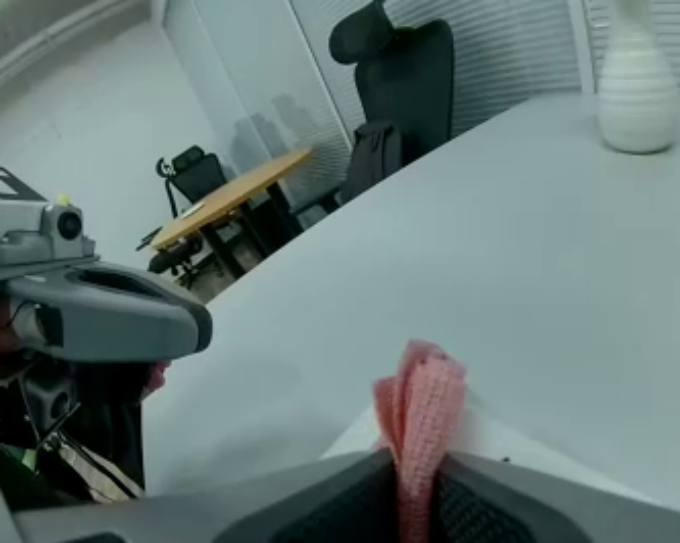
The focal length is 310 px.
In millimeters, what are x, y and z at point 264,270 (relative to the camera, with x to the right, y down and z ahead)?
(-106, -2, 443)

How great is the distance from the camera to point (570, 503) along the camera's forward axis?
0.157 ft

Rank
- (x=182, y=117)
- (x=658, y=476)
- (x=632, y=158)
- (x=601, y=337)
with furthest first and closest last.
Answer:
1. (x=182, y=117)
2. (x=632, y=158)
3. (x=601, y=337)
4. (x=658, y=476)

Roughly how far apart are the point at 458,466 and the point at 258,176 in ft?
5.582

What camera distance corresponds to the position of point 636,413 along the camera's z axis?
0.090 meters

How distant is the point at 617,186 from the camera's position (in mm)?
224

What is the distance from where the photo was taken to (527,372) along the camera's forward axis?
0.140 m

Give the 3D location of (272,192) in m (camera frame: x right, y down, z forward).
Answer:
(-0.371, -0.425, 1.700)

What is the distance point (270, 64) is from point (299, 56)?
1.103 feet

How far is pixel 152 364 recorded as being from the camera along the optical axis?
0.177 metres

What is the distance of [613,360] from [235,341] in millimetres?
328

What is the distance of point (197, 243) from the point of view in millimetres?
2890

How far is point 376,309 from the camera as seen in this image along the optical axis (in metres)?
0.253

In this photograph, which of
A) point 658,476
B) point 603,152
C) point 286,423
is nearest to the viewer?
point 658,476

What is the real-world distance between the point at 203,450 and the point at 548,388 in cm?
24.9

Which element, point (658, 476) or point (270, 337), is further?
point (270, 337)

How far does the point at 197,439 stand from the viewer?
0.233m

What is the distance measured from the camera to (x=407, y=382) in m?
0.093

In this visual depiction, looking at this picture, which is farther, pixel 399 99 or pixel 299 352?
pixel 399 99

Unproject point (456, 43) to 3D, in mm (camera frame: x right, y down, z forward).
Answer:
(317, -711, 793)

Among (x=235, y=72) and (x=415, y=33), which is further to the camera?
(x=235, y=72)

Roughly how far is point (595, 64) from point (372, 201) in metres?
0.664

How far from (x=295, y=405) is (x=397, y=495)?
0.136 m
